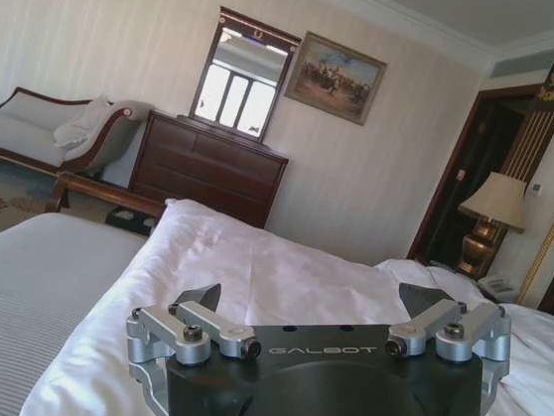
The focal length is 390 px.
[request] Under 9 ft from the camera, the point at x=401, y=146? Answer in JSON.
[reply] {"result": false}
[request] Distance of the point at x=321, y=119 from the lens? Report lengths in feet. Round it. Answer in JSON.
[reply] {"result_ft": 12}
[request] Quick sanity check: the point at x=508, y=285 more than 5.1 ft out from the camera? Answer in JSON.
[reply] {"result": true}
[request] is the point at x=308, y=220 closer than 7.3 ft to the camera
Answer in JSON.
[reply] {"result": false}
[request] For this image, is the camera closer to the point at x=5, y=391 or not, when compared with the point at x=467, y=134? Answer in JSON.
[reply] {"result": true}
